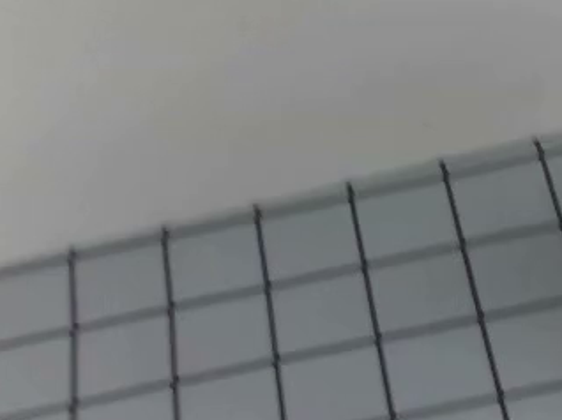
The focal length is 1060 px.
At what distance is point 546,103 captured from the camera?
0.526 m

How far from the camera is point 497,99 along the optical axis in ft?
1.701

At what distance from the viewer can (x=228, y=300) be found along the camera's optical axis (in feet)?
1.783

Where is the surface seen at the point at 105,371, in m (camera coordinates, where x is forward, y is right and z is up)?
(0.538, -0.087, -0.080)

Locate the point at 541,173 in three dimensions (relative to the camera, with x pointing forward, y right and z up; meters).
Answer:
(0.542, 0.134, 0.019)

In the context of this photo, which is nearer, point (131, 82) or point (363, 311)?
point (131, 82)

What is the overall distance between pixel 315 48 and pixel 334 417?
0.559 feet

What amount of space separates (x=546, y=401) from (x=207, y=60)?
0.215m

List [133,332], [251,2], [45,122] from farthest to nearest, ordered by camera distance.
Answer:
[133,332]
[45,122]
[251,2]

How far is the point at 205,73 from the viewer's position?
47.6 cm

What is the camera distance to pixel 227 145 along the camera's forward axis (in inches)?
20.51

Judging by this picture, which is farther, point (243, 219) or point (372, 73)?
point (243, 219)

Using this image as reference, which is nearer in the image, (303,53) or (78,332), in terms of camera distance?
(303,53)

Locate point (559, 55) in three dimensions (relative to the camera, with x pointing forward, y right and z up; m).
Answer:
(0.496, 0.131, 0.073)

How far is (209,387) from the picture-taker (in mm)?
520

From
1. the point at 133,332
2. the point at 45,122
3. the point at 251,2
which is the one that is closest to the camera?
the point at 251,2

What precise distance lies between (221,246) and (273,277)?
36 millimetres

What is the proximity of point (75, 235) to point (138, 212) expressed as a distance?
3.7 centimetres

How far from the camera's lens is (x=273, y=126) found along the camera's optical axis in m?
0.513

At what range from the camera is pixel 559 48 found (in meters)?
0.491

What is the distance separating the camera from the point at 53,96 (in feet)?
1.554

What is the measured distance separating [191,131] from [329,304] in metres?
0.110

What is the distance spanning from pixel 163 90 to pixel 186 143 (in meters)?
0.042
